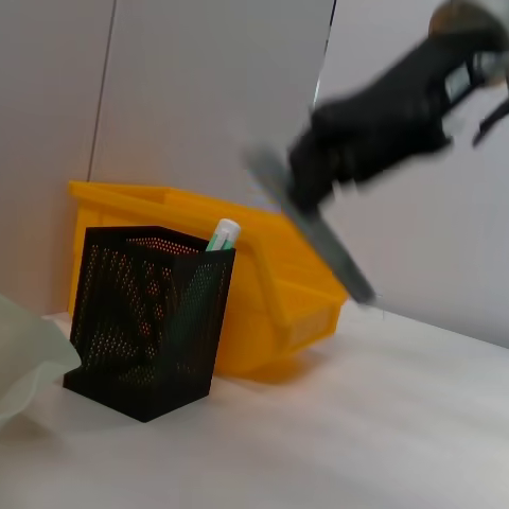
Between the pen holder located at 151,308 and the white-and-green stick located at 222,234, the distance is 7 cm.
